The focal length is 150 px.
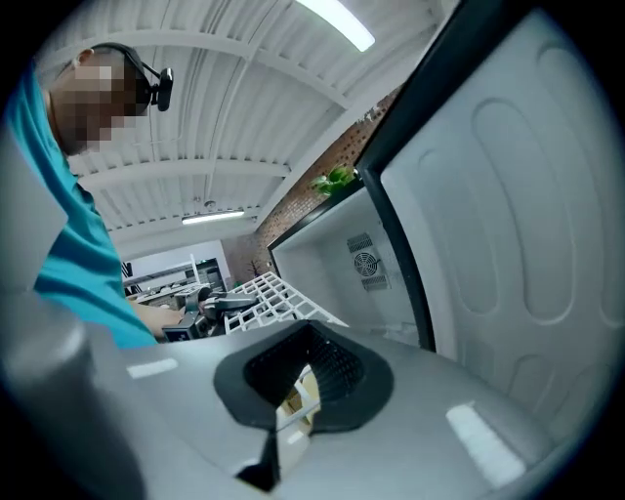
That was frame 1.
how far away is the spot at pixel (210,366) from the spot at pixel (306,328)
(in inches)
Close to 2.6 in.
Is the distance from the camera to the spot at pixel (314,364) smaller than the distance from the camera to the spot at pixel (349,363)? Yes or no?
no
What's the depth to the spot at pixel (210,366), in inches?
Approximately 1.8 in.
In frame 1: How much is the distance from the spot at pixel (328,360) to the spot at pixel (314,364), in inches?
Around 0.9 in, point to point.
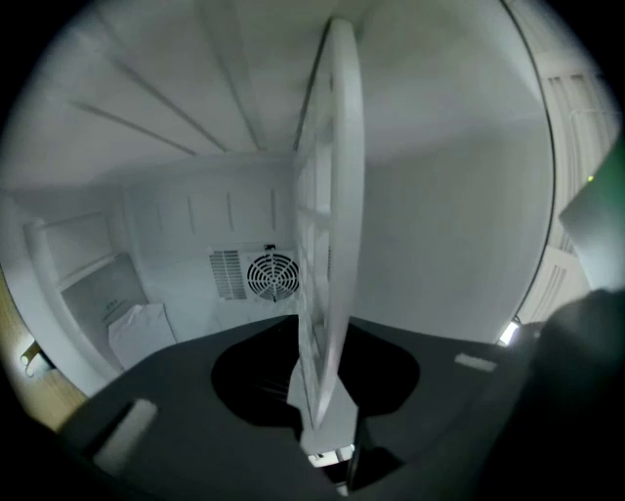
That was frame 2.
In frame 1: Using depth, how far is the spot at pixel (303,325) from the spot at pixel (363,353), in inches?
Somewhere around 1.8 in.
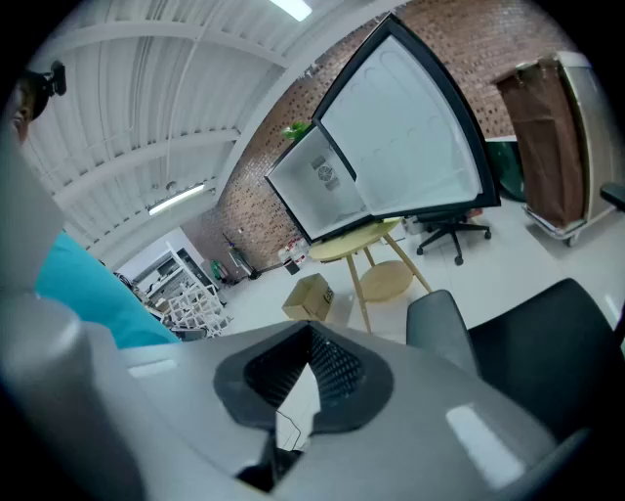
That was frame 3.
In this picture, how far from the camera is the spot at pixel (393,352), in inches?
Roughly 2.4 in.
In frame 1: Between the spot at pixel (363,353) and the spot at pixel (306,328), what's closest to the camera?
The spot at pixel (363,353) is closer to the camera.
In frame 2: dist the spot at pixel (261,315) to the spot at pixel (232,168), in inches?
Straight line: 6.6 in.
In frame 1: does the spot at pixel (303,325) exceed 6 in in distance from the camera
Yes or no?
no
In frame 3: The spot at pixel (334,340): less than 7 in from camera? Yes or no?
yes
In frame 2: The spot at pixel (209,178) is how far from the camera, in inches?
The camera is 5.3 in from the spot at pixel (209,178).
